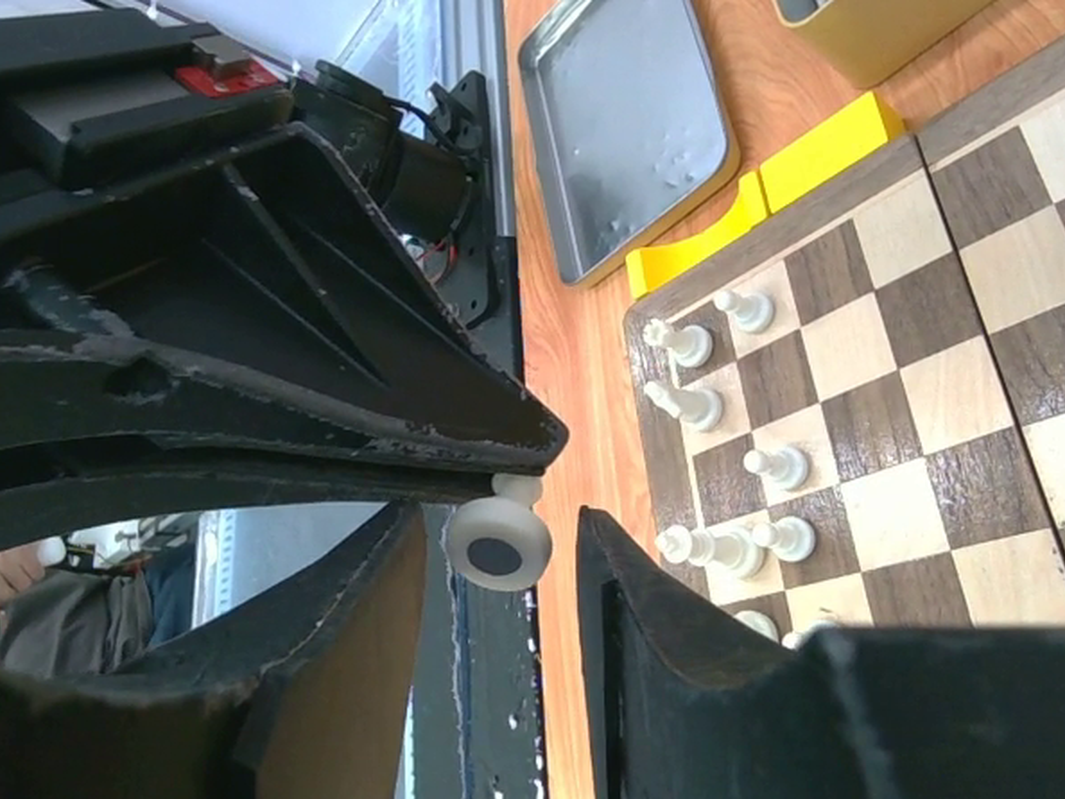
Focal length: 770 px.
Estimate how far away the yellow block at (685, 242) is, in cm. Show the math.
Actual size ≈ 7.3 cm
Endpoints: (630, 280), (763, 191)
Apparent size = √((763 - 630)² + (280 - 191)²) = 160 px
Depth = focal length × actual size / apparent size = 770 × 7.3 / 160 = 35.1 cm
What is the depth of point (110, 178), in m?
0.112
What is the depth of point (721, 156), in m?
0.351
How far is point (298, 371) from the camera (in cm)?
12.8
